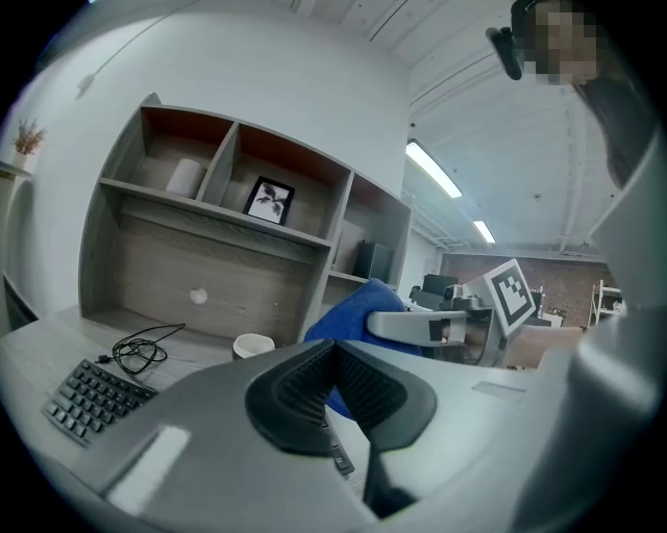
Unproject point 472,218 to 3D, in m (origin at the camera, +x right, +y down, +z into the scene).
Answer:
(3.164, -1.050, 2.780)

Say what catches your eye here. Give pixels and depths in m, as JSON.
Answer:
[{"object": "cloth", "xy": [349, 309], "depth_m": 0.167}]

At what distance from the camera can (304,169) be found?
419 millimetres

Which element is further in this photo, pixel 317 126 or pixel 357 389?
pixel 317 126

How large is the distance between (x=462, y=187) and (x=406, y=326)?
3285 millimetres

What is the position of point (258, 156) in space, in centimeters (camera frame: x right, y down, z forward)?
(-21.8, -31.9, 38.5)

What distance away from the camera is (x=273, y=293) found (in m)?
0.456

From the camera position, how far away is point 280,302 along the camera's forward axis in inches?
18.35

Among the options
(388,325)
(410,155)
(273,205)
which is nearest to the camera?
(388,325)

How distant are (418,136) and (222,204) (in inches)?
95.25

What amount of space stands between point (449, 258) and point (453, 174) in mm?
3739

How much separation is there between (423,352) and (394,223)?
495 millimetres

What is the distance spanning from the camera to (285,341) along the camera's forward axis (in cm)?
47.2

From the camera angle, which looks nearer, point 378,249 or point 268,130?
point 268,130

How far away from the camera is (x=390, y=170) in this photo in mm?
639

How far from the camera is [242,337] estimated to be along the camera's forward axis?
1.080ft

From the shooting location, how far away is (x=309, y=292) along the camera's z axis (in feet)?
1.427

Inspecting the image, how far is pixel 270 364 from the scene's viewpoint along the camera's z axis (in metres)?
0.066
